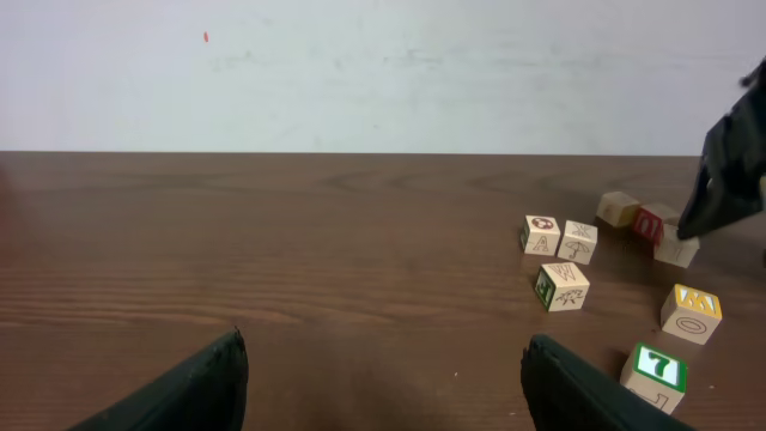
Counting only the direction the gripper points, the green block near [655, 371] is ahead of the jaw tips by 4.3 in.
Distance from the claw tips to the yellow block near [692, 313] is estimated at 12.5 in.
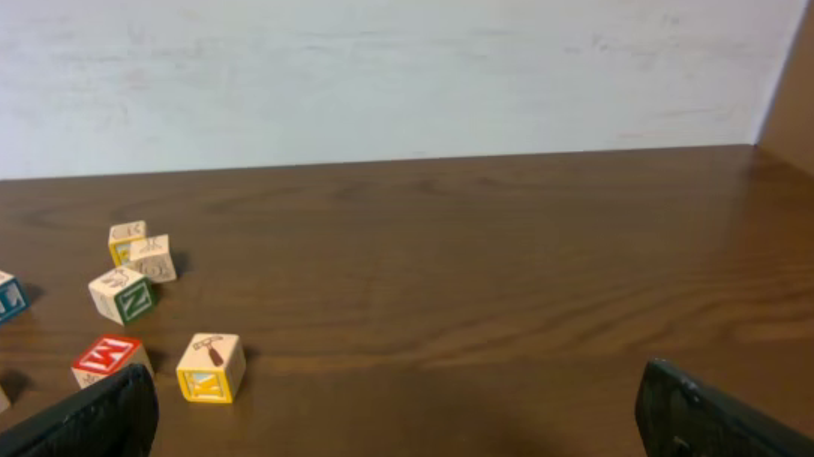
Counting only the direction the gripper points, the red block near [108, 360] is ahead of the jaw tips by 6.2 in.
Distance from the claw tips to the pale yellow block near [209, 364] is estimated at 8.9 in.
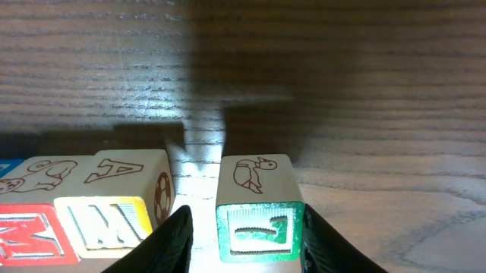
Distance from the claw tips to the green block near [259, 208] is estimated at 0.7 in.
